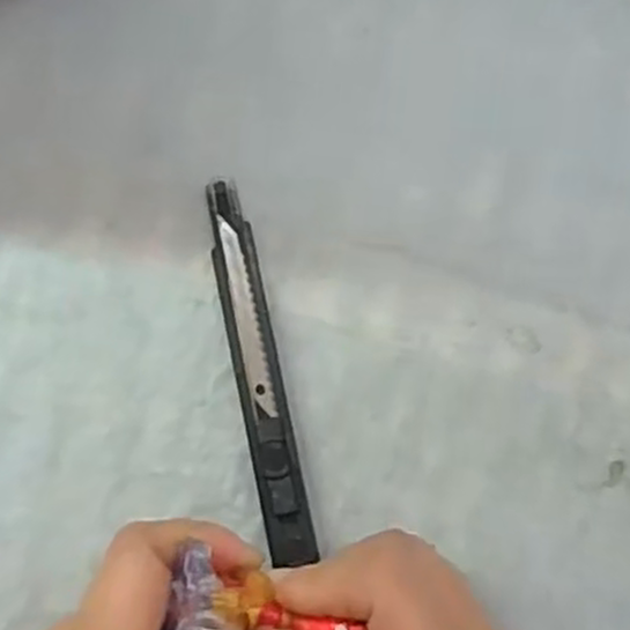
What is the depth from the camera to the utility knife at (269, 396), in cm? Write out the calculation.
Edge pixels: (219, 181), (298, 565)
Real span across the line of sight ≈ 13.0 cm
Span in the image = √((298 − 219)² + (565 − 181)²) = 392 px
Focal length ≈ 880 px
Depth = focal length × real span / span in the image = 880 × 13.0 / 392 = 29.2 cm
